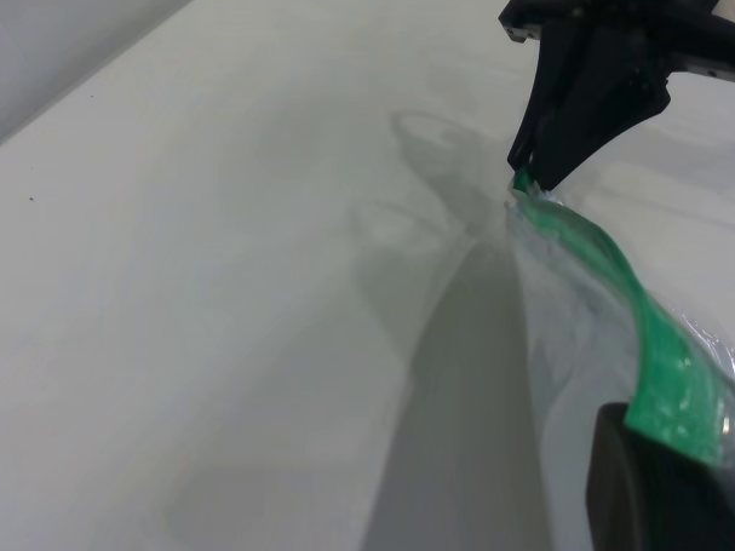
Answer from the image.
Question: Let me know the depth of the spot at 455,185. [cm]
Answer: 43.0 cm

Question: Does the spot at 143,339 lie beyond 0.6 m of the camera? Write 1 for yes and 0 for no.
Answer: 0

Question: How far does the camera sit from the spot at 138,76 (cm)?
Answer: 44.5 cm

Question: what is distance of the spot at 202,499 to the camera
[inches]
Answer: 9.9 in

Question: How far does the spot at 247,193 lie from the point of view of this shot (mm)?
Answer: 386 mm

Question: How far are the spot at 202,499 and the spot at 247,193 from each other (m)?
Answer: 0.179 m

